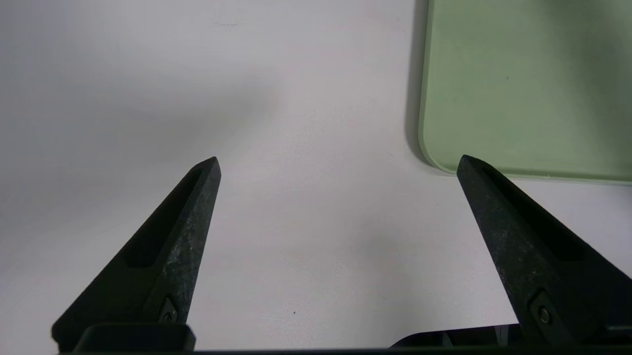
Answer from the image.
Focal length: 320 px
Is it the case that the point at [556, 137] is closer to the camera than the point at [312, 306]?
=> No.
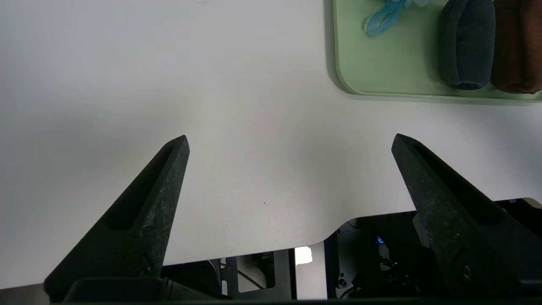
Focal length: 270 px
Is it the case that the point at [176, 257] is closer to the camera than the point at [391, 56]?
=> Yes.
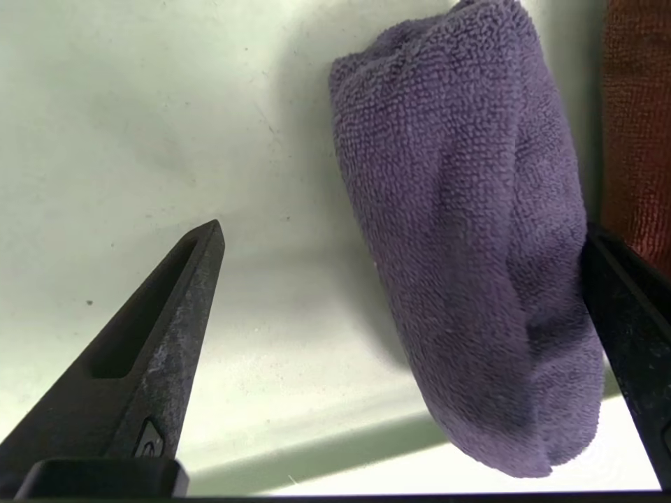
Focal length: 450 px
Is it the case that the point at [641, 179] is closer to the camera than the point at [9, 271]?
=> Yes.
